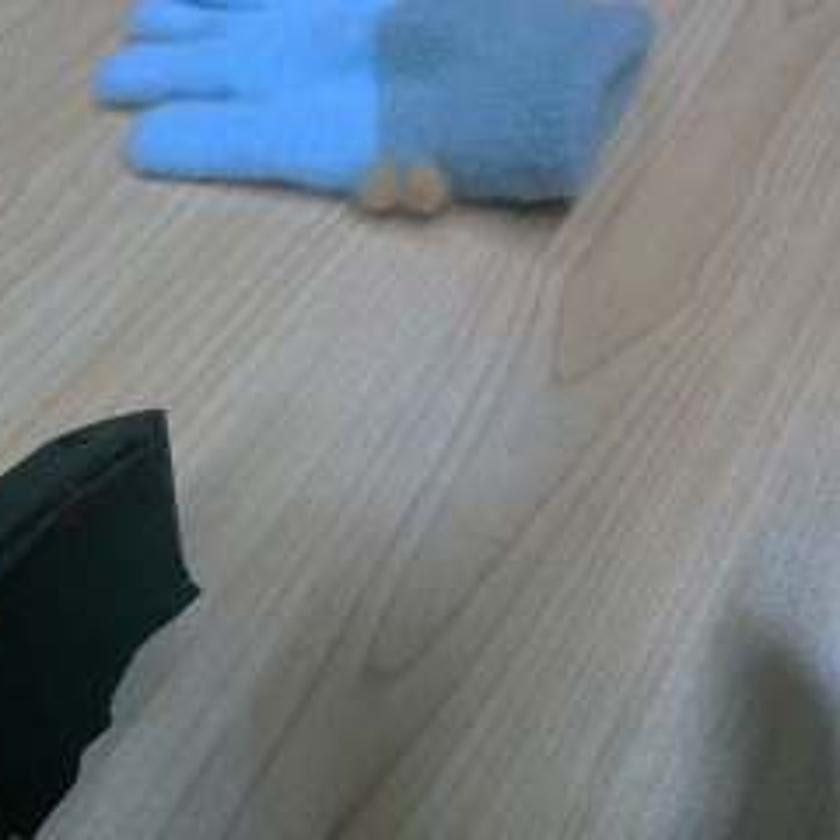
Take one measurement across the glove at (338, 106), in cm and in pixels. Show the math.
Actual size ≈ 11.6 cm
Opposite edges: (134, 106), (624, 106)
Apparent size = 624 - 134 = 490 px
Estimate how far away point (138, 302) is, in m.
0.15
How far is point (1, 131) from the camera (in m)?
0.18
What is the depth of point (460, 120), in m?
0.15
